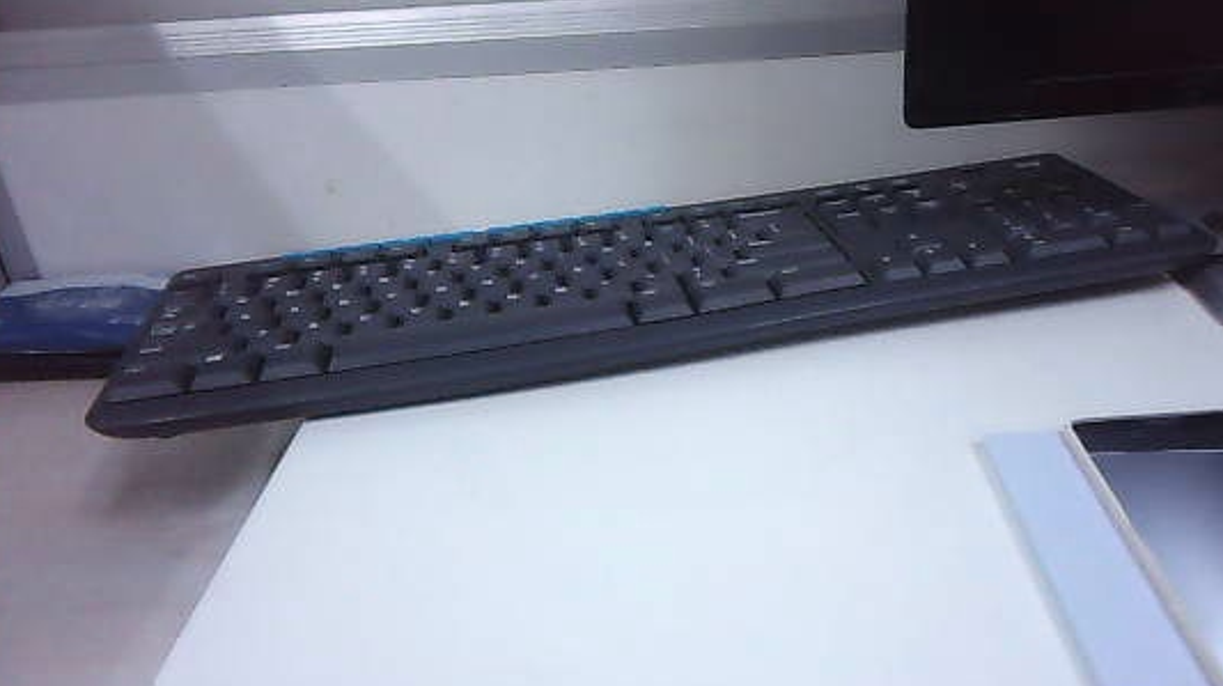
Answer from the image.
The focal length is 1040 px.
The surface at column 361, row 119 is 5.4 cm above the tabletop.
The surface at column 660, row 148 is 2.8 cm above the tabletop.
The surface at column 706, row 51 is 7.8 cm above the tabletop.
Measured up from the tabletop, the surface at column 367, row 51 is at 8.8 cm.
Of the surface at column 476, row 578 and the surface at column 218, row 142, the surface at column 476, row 578 is lower.
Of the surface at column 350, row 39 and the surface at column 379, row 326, the surface at column 350, row 39 is higher.
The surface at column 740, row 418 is 0.0 cm above the tabletop.
